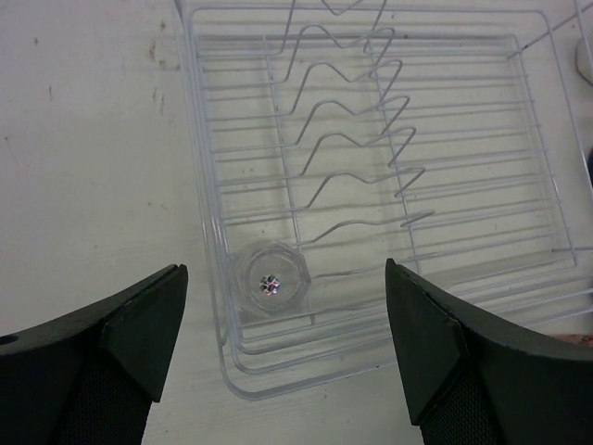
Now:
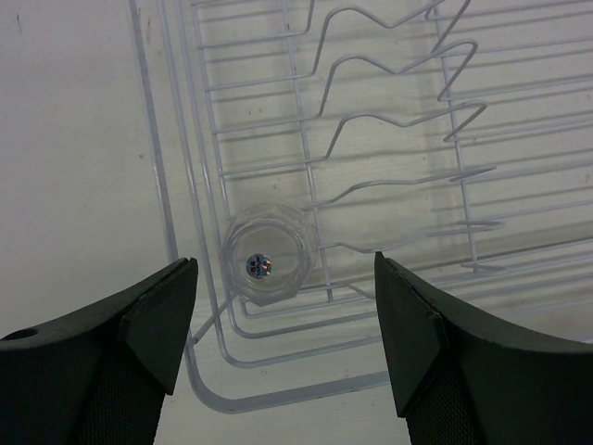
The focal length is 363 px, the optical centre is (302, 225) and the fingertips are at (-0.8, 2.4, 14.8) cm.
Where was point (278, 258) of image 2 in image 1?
[282, 280]
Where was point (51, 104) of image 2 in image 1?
[72, 158]
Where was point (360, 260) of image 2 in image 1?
[334, 293]
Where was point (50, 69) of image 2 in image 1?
[75, 129]
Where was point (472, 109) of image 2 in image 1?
[413, 173]
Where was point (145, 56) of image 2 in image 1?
[158, 124]
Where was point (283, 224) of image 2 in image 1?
[287, 253]
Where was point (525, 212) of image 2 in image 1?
[456, 251]
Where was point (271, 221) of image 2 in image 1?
[278, 249]
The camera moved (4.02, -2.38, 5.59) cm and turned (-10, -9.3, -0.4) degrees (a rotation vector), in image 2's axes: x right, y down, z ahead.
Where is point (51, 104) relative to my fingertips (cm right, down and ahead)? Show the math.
In image 1: (72, 158)
Lens distortion: small
Without the rotation = (72, 158) rotated by (10, 9.3, 0.4) degrees = (140, 97)
Disparity in x = 140 − 51 = 89 px
Pixels from centre = 140 − 302 = -162 px
Depth = (focal length × move right − pixels from centre × move ahead) / disparity = (363 × 4.02 − (-162) × 5.59) / 89 = (1459.26 − (-905.58)) / 89 = 2364.84 / 89 = 26.6 cm
Right of the camera ≈ -18.7 cm
Down from the camera ≈ -9.0 cm
From the fingertips = (right, down, depth) − fingertips = (-18.7, -9.0, 26.6) − (-0.8, 2.4, 14.8) = (-17.9, -11.4, 11.8) cm
If I closed now, would that point be between the fingertips? no
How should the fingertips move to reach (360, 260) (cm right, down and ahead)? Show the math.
In image 1: (334, 293)
Lens distortion: small
Without the rotation = (334, 293) rotated by (10, 9.3, 0.4) degrees = (394, 230)
Disparity in x = 394 − 360 = 34 px
Pixels from centre = 394 − 302 = 92 px
Depth = (focal length × move right − pixels from centre × move ahead) / disparity = (363 × 4.02 − 92 × 5.59) / 34 = (1459.26 − 514.28) / 34 = 944.98 / 34 = 27.8 cm
Right of the camera = (x − centre x) × depth / focal length = (360 − 302) × 27.8 / 363 = 4.4 cm
Down from the camera = (y − centre y) × depth / focal length = (260 − 225) × 27.8 / 363 = 2.7 cm
From the fingertips = (right, down, depth) − fingertips = (4.4, 2.7, 27.8) − (-0.8, 2.4, 14.8) = (5.2, 0.3, 13.0) cm
If I closed now, would that point be between the fingertips? no
